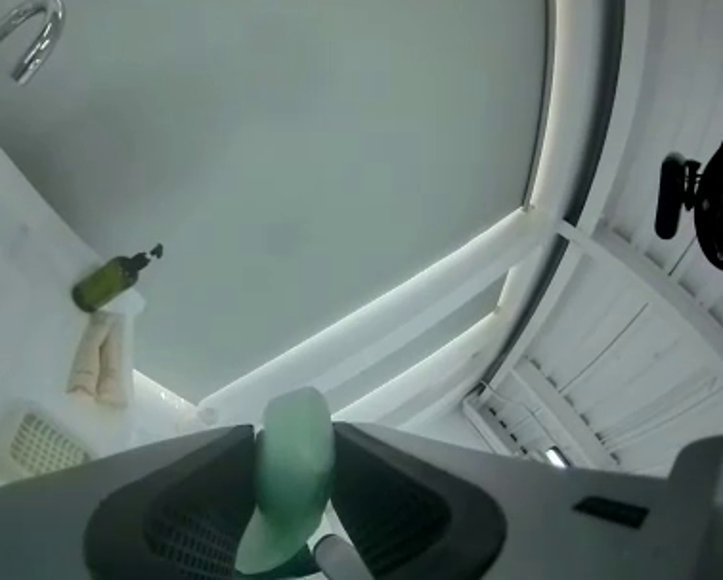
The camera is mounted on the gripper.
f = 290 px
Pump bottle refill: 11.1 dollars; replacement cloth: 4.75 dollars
<question>Which of these two is further from the camera: pixel <215, 389>, pixel <44, 184>?</question>
<answer>Pixel <215, 389> is further away.</answer>
<question>How much distance separates the camera from the soap at <295, 475>?</question>
<answer>Depth: 8.1 centimetres.</answer>
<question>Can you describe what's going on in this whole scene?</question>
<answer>A dark gripper at the bottom of the view is holding a pale green object with a rounded end. Beyond it is a light-coloured corner with a green pump bottle, a folded beige cloth-like item and a white grid-patterned item, with a curved metal faucet at the upper left. A large frosted-looking panel fills much of the view, and white beams and boards run along the right side.</answer>
<question>Which object lies further away from the lens, pixel <33, 364> or pixel <528, 437>?</question>
<answer>It's pixel <528, 437>.</answer>
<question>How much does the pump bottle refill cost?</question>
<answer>11.1 dollars</answer>
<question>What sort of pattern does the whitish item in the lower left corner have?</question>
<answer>It has a grid of small openings or cells across its surface.</answer>
<question>Need depth of pixel <328, 334> from the camera.</question>
<answer>Estimated at 129.4 centimetres.</answer>
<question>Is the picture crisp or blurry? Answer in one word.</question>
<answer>Blurry</answer>
